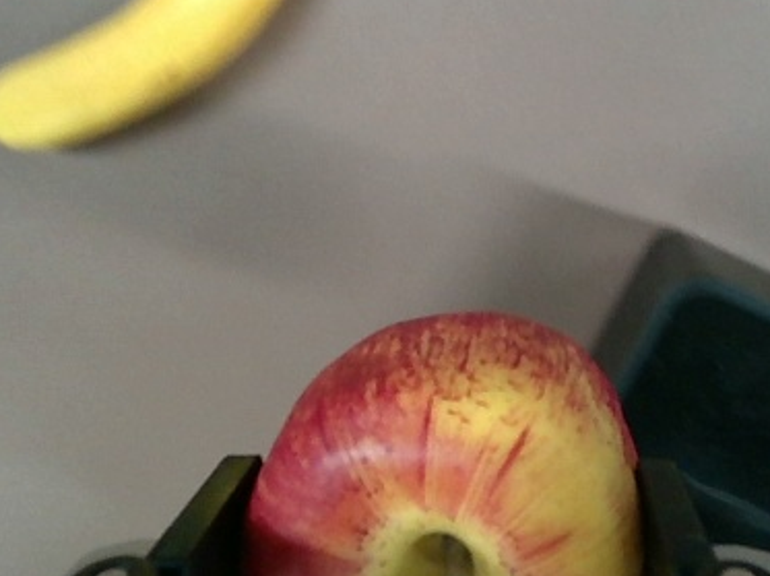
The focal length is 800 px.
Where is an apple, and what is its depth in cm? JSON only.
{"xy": [442, 546], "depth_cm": 13.1}
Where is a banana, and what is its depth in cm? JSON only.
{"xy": [195, 17], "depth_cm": 30.9}
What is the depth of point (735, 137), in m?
0.338
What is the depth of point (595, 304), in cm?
36.1
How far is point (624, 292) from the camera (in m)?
0.358
